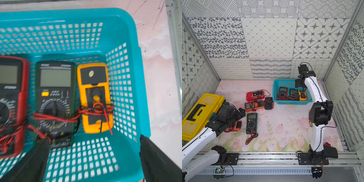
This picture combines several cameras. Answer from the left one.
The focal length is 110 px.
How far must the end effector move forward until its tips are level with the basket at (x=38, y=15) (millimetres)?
118 mm

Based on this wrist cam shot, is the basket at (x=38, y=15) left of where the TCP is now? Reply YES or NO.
YES

